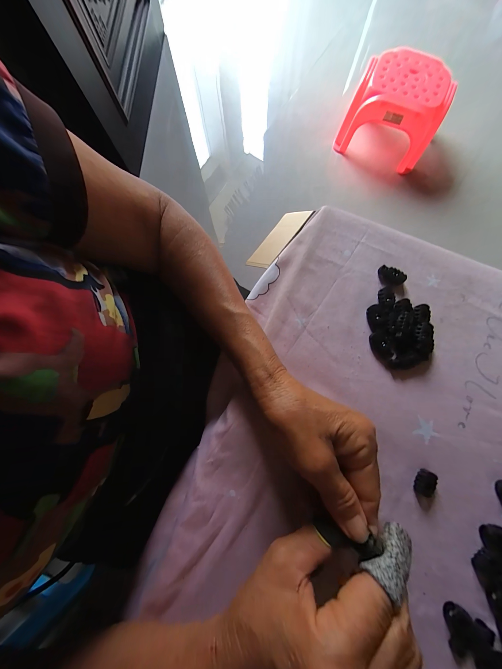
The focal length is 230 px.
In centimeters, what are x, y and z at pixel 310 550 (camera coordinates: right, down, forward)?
(4.1, 15.0, 16.1)

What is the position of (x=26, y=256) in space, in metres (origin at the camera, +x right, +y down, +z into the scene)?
(-0.129, -0.045, 0.134)

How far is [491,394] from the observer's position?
0.758 ft

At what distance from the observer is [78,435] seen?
145 mm

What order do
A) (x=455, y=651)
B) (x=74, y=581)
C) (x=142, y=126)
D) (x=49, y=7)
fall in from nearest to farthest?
(x=455, y=651), (x=49, y=7), (x=74, y=581), (x=142, y=126)

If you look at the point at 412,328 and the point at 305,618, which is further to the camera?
the point at 412,328

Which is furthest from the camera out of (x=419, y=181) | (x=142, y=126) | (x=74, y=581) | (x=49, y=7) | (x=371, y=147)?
(x=142, y=126)

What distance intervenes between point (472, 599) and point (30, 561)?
340 millimetres

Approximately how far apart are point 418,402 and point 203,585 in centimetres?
25.7

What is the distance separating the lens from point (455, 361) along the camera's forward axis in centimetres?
23.9

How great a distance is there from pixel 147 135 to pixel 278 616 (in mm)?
1847

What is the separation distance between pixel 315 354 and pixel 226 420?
0.112 metres

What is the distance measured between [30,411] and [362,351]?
0.856 feet

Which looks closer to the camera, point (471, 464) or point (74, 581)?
point (471, 464)

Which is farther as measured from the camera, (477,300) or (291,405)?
(477,300)

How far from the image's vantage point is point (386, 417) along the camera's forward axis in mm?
227

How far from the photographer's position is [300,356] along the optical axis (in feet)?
0.791

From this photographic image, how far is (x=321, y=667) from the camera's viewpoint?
4.54 inches

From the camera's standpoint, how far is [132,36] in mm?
830

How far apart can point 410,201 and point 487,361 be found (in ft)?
3.310

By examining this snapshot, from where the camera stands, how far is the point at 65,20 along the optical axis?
51.3cm

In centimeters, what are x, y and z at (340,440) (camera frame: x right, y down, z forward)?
(6.4, 7.5, 16.5)

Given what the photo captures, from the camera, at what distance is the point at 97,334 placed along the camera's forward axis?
0.153 meters
